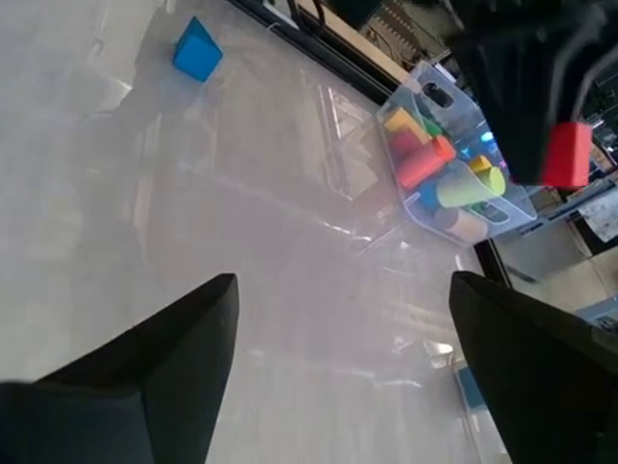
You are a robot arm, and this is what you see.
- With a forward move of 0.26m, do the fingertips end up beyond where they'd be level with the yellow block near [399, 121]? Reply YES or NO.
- NO
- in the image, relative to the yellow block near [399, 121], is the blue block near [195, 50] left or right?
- Left
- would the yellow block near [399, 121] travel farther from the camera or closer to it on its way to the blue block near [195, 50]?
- Closer
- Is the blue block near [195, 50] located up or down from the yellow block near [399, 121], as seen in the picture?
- Up
